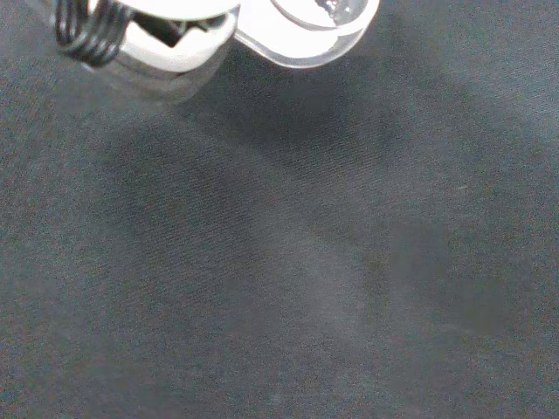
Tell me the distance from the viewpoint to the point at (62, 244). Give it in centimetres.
11.6 centimetres or so.
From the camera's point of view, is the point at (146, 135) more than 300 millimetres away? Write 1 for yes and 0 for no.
0
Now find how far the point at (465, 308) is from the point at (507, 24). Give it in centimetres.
I get 11.8 centimetres.
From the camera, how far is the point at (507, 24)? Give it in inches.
7.8 inches.
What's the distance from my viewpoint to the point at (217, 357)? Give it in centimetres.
I'd estimate 11.5 centimetres.
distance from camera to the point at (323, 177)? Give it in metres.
Roughly 0.144 metres from the viewpoint.
